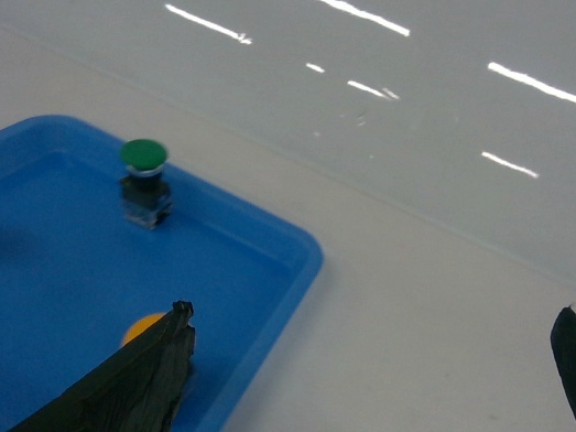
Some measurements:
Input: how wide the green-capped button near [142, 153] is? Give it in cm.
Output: 3.6 cm
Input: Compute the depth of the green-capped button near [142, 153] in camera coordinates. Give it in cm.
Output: 36.4 cm
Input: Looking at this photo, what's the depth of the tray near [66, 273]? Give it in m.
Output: 0.353 m
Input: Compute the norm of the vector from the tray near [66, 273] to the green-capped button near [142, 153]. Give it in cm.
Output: 11.4 cm
